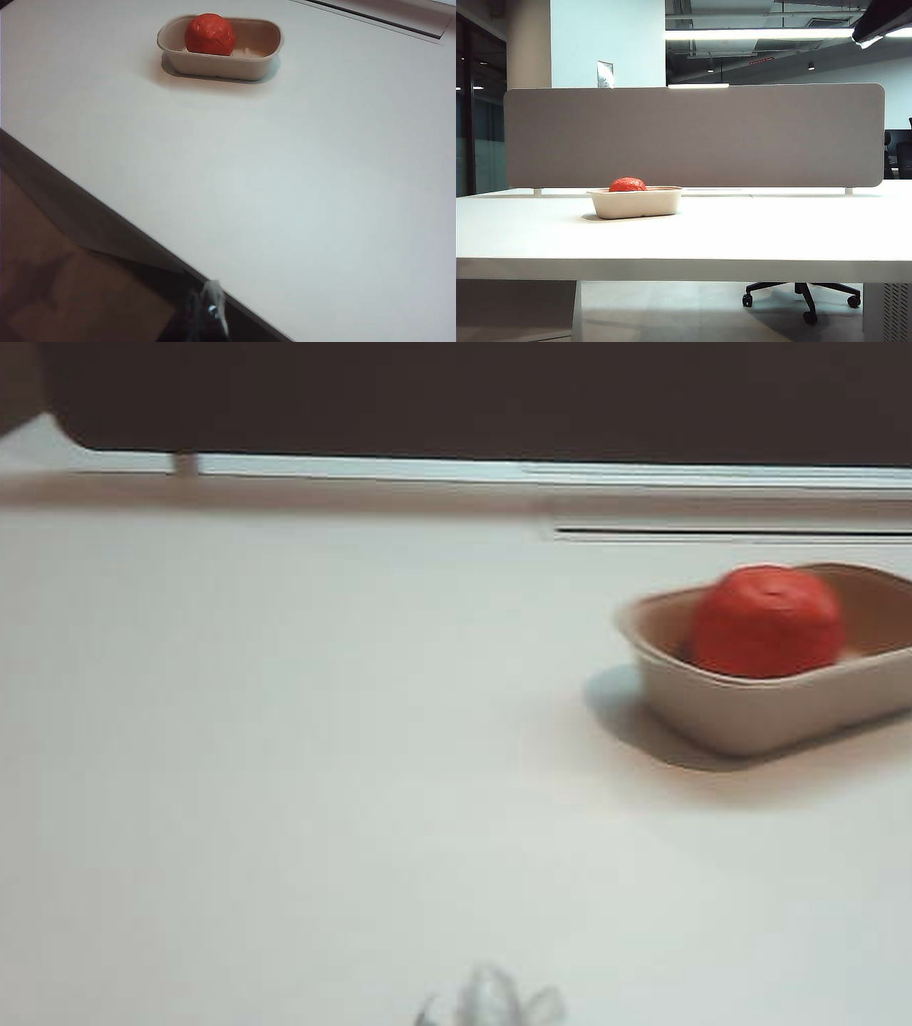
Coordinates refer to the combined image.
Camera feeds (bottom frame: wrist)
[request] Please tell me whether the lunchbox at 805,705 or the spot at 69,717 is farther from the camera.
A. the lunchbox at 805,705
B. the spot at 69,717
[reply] B
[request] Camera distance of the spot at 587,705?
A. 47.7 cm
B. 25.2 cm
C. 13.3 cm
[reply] A
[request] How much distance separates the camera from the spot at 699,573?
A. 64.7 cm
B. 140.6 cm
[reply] A
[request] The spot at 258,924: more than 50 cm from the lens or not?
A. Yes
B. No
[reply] B
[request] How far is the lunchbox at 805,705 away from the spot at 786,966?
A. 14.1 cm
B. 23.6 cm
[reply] A
